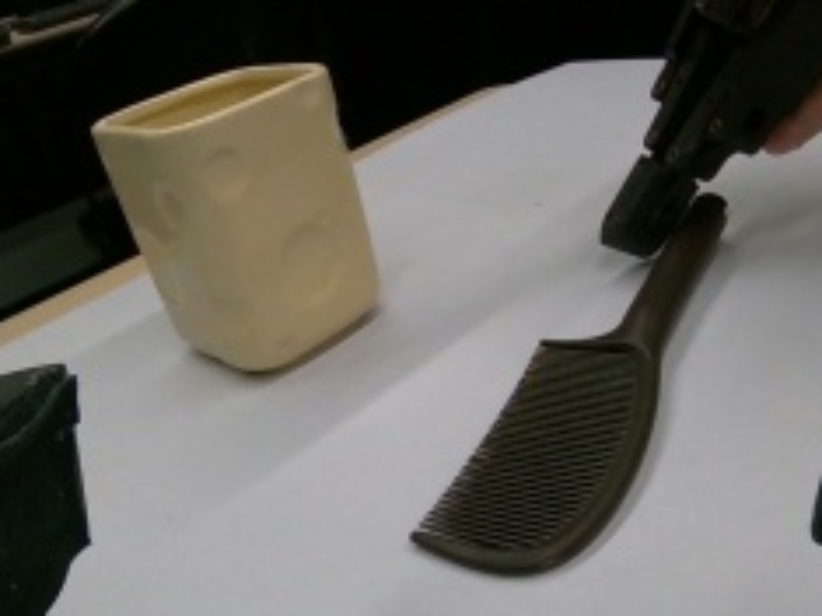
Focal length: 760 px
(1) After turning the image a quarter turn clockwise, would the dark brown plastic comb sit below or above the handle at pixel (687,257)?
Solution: Above.
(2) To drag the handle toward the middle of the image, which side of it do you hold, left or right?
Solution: Left.
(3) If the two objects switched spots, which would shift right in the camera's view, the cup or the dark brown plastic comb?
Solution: The cup.
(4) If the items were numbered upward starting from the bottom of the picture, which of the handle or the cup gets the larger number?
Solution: The cup.
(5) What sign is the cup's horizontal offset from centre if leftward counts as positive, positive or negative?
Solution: Positive.
